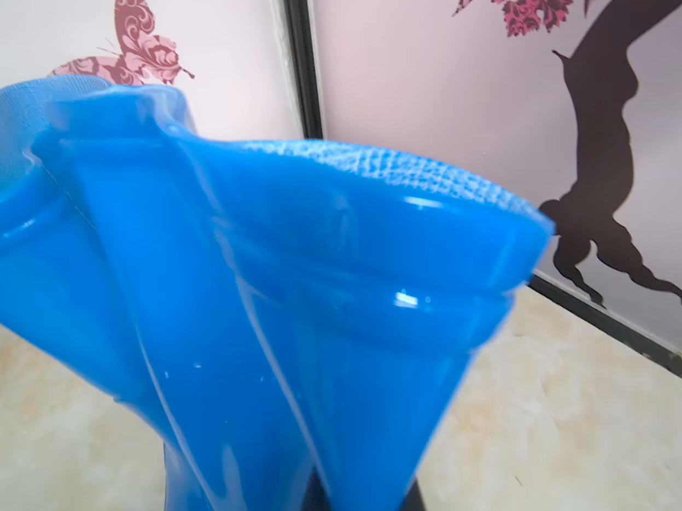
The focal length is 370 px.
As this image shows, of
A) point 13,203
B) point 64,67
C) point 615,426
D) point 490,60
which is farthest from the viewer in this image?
point 64,67

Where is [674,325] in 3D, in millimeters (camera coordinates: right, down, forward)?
(366, 71, 398)

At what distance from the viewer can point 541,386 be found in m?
0.345

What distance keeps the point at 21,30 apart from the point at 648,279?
78.3cm

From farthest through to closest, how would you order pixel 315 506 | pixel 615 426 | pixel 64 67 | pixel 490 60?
pixel 64 67
pixel 490 60
pixel 615 426
pixel 315 506

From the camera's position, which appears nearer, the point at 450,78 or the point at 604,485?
the point at 604,485

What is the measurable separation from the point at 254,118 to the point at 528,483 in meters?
0.647

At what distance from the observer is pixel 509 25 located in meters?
0.377

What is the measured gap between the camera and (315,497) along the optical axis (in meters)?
0.075

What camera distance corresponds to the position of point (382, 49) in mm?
535

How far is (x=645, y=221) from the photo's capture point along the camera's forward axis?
1.211 ft

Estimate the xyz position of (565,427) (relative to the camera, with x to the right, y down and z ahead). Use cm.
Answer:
(19.3, 13.6, 32.0)

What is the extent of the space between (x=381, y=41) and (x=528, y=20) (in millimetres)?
227

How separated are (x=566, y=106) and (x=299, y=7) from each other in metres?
0.471

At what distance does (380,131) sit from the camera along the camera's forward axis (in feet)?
2.052

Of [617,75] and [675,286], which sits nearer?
[617,75]

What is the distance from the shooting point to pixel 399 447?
69 millimetres

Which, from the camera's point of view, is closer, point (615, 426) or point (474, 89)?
point (615, 426)

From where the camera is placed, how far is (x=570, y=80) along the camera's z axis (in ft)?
1.175

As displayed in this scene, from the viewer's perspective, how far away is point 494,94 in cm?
43.0

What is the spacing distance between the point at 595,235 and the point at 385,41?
0.375 m

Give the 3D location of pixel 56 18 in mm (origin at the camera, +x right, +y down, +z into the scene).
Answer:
(-360, -283, 458)
